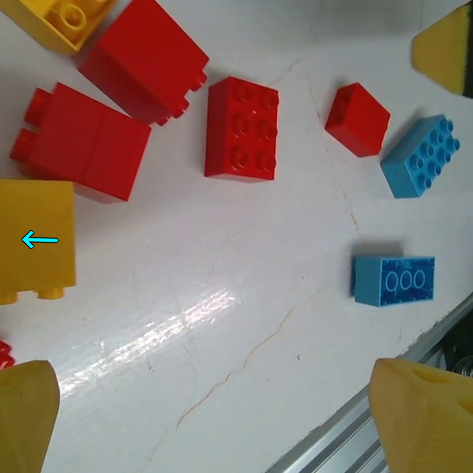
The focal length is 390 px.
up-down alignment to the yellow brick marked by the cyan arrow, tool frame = up 0.014 m
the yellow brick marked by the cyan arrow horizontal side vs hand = left
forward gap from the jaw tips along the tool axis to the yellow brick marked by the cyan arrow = 0.049 m
